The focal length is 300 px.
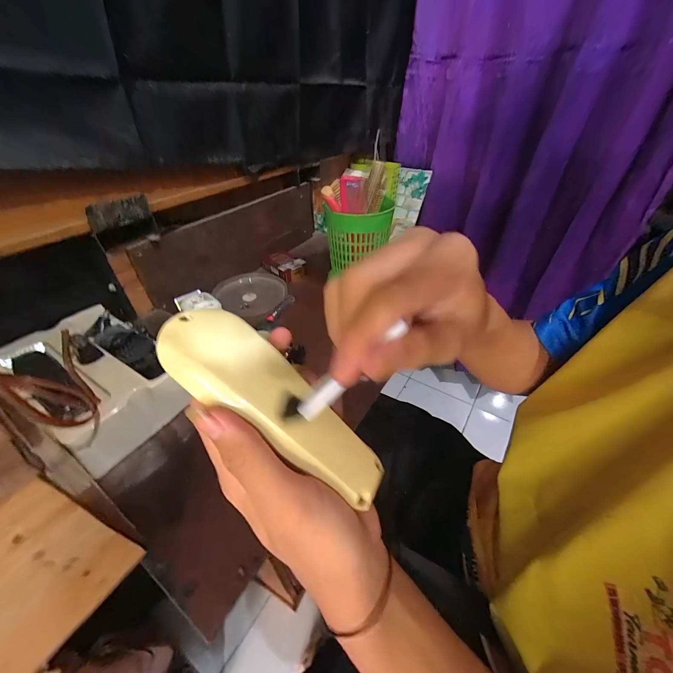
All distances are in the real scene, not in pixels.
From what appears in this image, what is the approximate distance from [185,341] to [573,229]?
1.085 metres

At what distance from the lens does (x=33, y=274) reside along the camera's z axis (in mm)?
378

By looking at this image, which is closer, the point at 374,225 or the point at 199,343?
the point at 199,343

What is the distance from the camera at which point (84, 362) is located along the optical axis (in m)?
0.344

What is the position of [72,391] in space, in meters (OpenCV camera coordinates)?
(-0.262, 0.055, 0.294)

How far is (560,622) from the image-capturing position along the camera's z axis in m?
0.193

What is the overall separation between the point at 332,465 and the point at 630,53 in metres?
0.996

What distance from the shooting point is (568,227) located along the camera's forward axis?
86.7cm

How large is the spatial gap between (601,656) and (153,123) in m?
0.624

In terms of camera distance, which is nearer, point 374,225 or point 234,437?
point 234,437

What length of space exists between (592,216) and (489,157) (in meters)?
0.333

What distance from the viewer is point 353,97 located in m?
0.685

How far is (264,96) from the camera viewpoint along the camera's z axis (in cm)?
50.1

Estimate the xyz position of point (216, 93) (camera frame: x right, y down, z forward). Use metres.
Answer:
(-0.173, -0.350, 0.427)

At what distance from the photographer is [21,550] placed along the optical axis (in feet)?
0.448

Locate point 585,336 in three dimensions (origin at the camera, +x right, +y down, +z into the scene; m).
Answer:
(0.232, 0.000, 0.276)

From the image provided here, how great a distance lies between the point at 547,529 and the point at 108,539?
315mm

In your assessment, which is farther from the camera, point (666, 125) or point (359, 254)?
point (666, 125)

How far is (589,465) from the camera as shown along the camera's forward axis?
222 millimetres

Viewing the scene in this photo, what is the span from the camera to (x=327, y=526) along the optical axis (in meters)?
0.126

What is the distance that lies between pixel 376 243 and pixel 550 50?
70.8cm

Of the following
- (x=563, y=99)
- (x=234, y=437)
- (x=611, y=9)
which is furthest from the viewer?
(x=563, y=99)

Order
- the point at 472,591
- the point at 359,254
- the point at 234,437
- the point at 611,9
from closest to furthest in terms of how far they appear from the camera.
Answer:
the point at 234,437, the point at 472,591, the point at 359,254, the point at 611,9
